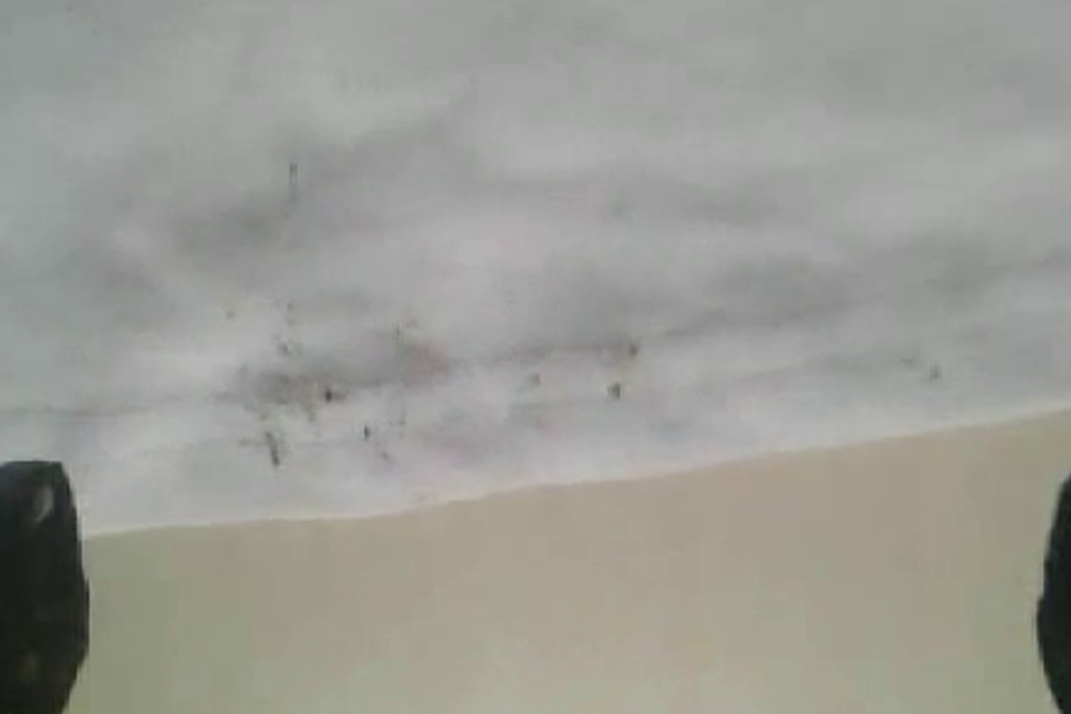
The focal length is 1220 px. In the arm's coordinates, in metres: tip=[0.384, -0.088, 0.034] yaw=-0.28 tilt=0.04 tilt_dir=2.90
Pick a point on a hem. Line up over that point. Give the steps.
Hem: pixel (593, 474)
Spot straight below the gripper: (571, 329)
Error right in the picture: about 0.004 m
Error up in the picture: about -0.022 m
Picture right, in the arm's axes = (cos(yaw), sin(yaw)) = (cos(-0.28), sin(-0.28)) = (0.961, -0.276)
Picture up, in the arm's axes = (-sin(yaw), cos(yaw)) = (0.276, 0.961)
Move = error right * picture right + error up * picture up = 0.004 * (0.961, -0.276) + (-0.022) * (0.276, 0.961) = (-0.002, -0.022) m
New position = tip + move = (0.384, -0.088) + (-0.002, -0.022) = (0.382, -0.110) m
Length of the move = sqrt((-0.002)^2 + (-0.022)^2) = 0.022 m
Lined up before the move (within 0.02 m)? 0.022 >= 0.02, so no
